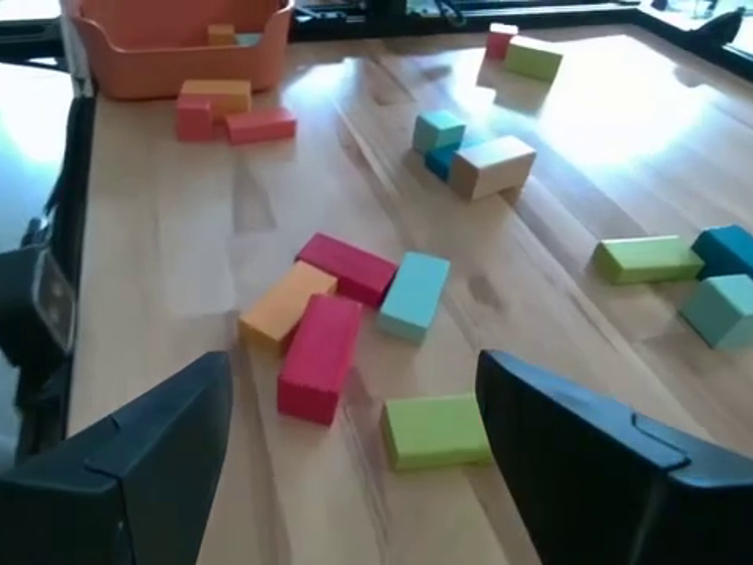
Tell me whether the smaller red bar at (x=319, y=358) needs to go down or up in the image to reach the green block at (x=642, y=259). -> up
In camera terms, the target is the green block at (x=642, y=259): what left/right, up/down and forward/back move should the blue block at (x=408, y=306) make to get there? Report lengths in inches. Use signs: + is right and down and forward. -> (6.4, -1.1, 1.5)
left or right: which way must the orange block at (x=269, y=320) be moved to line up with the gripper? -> right
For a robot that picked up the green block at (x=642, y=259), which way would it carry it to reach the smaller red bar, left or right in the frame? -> left
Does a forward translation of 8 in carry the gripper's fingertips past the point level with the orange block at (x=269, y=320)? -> yep
